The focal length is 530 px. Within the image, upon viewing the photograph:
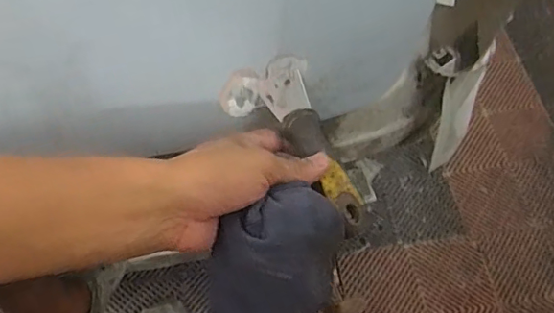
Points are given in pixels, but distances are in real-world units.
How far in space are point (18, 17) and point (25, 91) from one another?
0.06m

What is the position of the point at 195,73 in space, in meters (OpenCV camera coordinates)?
(-0.067, -0.068, 0.438)

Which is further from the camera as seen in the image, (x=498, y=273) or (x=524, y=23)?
(x=524, y=23)

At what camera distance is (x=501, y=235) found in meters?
1.50

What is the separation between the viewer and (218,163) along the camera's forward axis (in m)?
0.36

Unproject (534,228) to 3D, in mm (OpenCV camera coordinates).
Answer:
(731, 203, 1516)

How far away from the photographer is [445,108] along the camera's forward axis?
86.7cm

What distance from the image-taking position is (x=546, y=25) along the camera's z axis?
206.2 centimetres

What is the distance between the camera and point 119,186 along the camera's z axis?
1.076ft

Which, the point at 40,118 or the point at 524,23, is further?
the point at 524,23

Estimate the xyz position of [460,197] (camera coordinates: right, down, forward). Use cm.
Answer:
(53.5, 11.9, 155.7)

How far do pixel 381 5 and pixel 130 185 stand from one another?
25.7 cm

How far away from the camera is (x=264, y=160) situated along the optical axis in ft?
1.24

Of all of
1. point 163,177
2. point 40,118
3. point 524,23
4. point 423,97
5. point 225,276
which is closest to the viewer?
point 163,177

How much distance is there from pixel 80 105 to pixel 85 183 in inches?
4.97

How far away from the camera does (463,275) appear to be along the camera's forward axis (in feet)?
4.75

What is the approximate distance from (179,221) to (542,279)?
1373 mm

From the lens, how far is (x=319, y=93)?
0.47 m

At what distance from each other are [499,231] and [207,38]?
1299mm

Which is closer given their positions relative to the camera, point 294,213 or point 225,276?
point 294,213

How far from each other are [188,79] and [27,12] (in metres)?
0.13

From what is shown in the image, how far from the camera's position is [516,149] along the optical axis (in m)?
1.67

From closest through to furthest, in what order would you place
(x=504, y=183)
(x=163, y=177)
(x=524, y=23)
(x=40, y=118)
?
1. (x=163, y=177)
2. (x=40, y=118)
3. (x=504, y=183)
4. (x=524, y=23)
